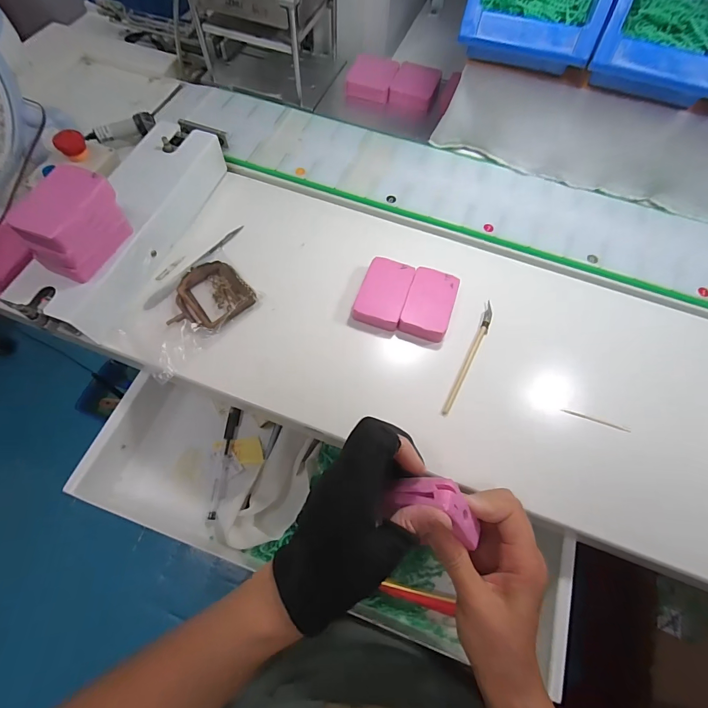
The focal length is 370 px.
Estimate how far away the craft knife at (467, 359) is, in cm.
35.8
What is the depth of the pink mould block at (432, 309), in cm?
37.2
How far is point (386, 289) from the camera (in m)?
0.368
